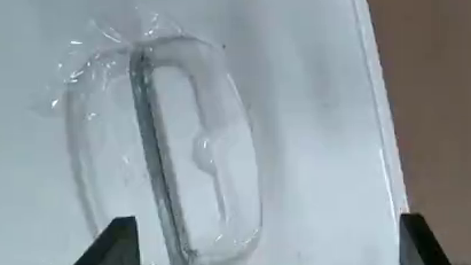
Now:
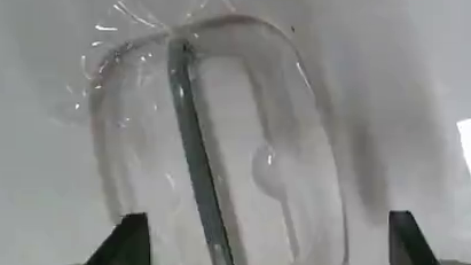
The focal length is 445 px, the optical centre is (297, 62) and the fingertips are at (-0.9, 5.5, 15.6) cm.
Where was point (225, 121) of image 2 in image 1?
[171, 113]
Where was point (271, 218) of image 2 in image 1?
[204, 187]
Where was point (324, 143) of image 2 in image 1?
[247, 133]
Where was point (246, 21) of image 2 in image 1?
[189, 39]
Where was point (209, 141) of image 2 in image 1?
[159, 129]
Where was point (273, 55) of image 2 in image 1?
[209, 65]
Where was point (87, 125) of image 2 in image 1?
[61, 116]
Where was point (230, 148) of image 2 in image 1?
[175, 134]
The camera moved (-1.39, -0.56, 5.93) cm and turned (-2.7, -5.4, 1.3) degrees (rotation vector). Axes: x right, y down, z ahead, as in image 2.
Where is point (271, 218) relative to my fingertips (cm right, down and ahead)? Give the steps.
In image 1: (204, 187)
Lens distortion: small
Corrected for the turn = (204, 187) rotated by (2.7, 5.4, -1.3) degrees = (250, 165)
Shift in y = 165 - 218 = -53 px
Pixels from centre = 165 - 62 = 103 px
Depth = (focal length · move down - pixels from centre · move ahead) / shift = (445 · (-0.56) - 103 · 5.93) / (-53) = (-249.2 - 610.79) / (-53) = -859.99 / (-53) = 16.2 cm
Right of the camera = (x - centre x) · depth / focal length = (271 - 297) · 16.2 / 445 = -0.9 cm
Down from the camera = (y - centre y) · depth / focal length = (218 - 62) · 16.2 / 445 = 5.7 cm
From the fingertips = (right, down, depth) - fingertips = (-0.9, 5.7, 16.2) - (-0.9, 5.5, 15.6) = (0.0, 0.2, 0.6) cm
Between the fingers? maybe
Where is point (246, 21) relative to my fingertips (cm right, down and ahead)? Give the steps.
In image 1: (189, 39)
Lens distortion: small, but the point shifts too little to triangulate reliably
Depth ≈ 16.7 cm
Right of the camera = (x - centre x) · depth / focal length = (246 - 297) · 16.7 / 445 = -1.9 cm
Down from the camera = (y - centre y) · depth / focal length = (21 - 62) · 16.7 / 445 = -1.5 cm
From the fingertips = (right, down, depth) - fingertips = (-1.9, -1.5, 16.7) - (-0.9, 5.5, 15.6) = (-1.0, -7.0, 1.1) cm
Between the fingers? no
